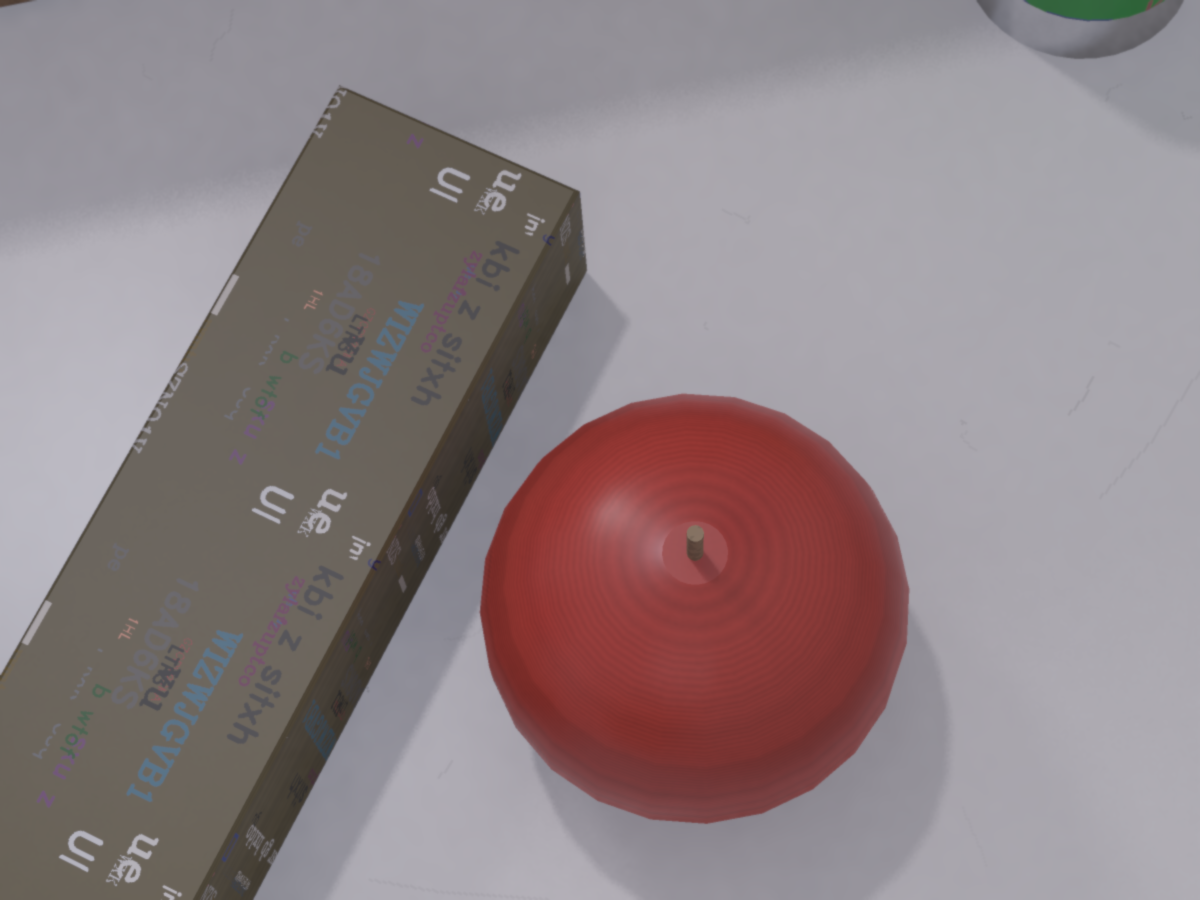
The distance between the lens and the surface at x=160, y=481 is 428 mm.
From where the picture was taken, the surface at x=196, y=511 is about 426 mm away.
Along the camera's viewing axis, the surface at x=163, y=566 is 423 mm out.
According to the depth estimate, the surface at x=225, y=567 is 423 mm from the camera.
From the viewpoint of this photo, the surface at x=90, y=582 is 423 mm away.
